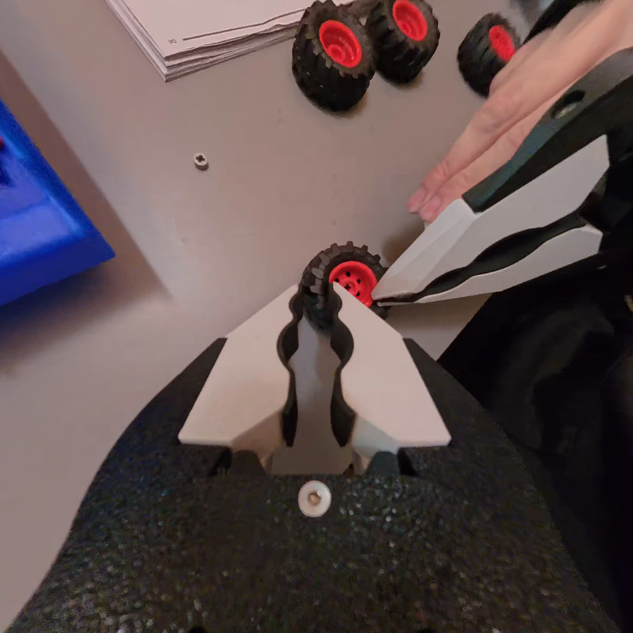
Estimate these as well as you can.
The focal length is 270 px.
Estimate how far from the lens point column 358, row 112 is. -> About 0.200 m.
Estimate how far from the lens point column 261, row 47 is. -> About 0.177 m.
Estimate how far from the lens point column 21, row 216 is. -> About 0.083 m.
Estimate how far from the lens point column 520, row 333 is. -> About 0.265 m.
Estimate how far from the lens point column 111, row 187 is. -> About 0.138 m.
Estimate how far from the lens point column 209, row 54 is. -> About 0.160 m.
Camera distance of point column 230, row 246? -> The camera is 0.157 m from point column 230, row 246.
